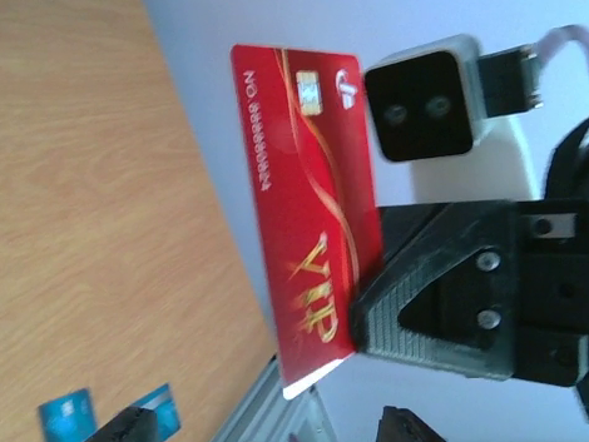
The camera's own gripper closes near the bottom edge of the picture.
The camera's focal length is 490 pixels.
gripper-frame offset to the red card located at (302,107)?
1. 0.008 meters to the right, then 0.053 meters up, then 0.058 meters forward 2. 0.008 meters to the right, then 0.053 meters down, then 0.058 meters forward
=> 1
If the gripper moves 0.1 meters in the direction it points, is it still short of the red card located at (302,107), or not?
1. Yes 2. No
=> 2
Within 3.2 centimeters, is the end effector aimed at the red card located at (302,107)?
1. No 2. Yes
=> 1
